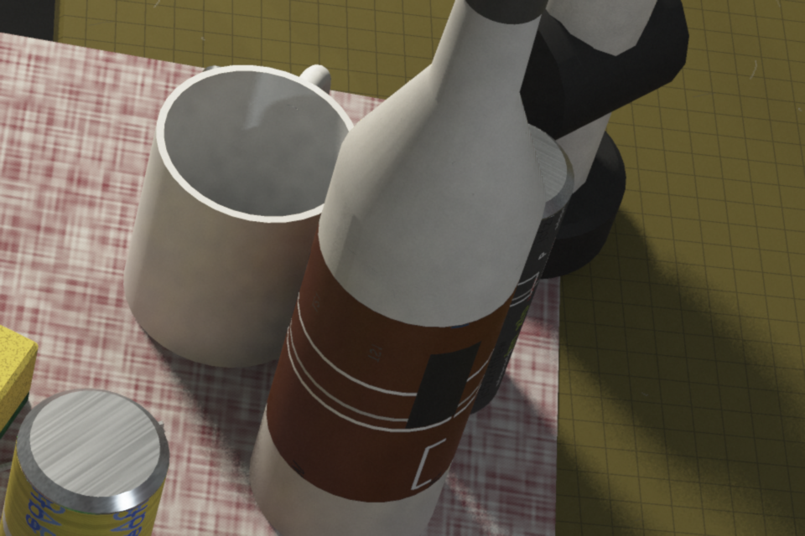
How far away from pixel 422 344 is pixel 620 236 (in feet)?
0.863

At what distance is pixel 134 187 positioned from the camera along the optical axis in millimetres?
1376

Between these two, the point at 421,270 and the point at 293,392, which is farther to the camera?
the point at 293,392

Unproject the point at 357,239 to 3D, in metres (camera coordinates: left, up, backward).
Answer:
(0.016, 0.010, -1.147)

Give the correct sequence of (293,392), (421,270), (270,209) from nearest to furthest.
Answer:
(421,270) < (293,392) < (270,209)

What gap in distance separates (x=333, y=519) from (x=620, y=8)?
9.04 inches

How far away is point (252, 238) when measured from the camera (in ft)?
4.141

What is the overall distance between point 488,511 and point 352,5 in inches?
10.94

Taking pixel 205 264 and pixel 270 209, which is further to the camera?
pixel 270 209

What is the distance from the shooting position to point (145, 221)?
1.297 metres

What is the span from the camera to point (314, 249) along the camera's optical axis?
3.894ft

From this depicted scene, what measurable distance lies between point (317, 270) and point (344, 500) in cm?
11.0

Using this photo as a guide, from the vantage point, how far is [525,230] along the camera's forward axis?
1.148m

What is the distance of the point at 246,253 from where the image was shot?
4.164 ft

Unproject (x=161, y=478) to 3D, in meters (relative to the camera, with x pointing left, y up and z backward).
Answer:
(0.083, -0.072, -1.122)

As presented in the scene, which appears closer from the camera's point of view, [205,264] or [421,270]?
[421,270]

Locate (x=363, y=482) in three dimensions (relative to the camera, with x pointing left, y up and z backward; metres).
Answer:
(0.015, -0.082, -1.237)

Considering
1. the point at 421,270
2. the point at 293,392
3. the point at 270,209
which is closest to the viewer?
the point at 421,270

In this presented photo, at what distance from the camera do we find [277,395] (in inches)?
48.99

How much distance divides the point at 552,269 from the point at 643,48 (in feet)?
0.383

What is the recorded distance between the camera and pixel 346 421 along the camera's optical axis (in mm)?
1212

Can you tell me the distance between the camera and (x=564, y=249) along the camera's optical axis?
1372 mm

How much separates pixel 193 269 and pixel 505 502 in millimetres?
157
